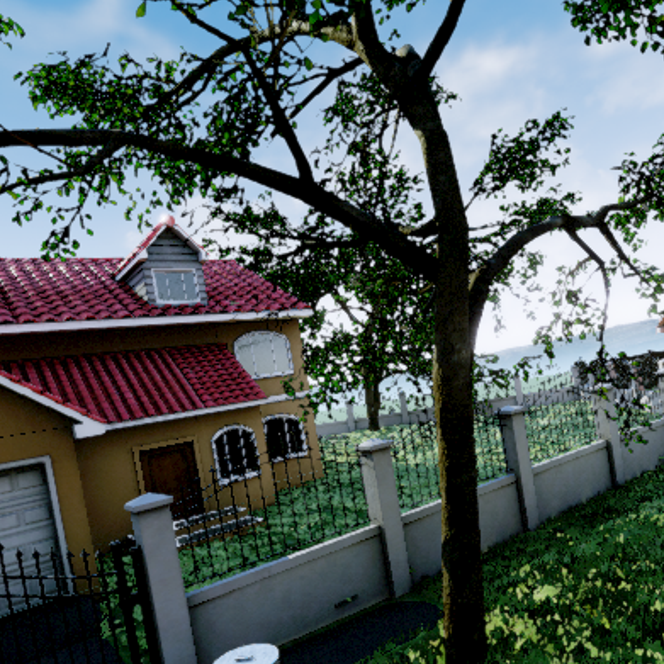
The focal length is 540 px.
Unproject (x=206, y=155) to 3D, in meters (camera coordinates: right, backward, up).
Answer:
(-1.60, -7.52, 2.21)

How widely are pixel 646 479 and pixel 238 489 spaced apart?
11.1m

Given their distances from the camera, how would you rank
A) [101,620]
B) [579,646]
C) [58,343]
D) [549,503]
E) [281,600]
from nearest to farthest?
[579,646], [281,600], [101,620], [549,503], [58,343]

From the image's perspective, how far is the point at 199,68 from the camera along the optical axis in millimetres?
12128

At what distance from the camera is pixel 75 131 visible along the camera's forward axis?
24.5ft

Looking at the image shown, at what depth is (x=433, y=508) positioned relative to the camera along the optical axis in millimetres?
9215

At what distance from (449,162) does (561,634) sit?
19.4 feet

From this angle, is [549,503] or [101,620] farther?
[549,503]

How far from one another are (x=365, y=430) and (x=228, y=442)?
2189 centimetres

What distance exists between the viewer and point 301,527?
508 inches

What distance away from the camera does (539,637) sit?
6.05 m

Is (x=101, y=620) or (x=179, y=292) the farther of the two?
(x=179, y=292)

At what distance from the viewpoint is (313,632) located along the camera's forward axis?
293 inches

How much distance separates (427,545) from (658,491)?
243 inches

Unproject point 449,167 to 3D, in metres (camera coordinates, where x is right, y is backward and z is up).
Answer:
(1.45, -6.91, 1.95)

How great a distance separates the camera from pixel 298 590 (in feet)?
24.6

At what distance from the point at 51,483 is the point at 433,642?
7.25 metres

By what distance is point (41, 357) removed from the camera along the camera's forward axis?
15.5 metres

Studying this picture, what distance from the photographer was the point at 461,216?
6777 mm

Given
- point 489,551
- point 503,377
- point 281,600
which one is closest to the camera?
point 281,600

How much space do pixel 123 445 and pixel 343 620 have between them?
871 centimetres

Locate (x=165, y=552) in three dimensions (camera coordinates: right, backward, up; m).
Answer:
(-2.04, -6.49, -2.75)

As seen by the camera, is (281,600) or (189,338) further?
(189,338)
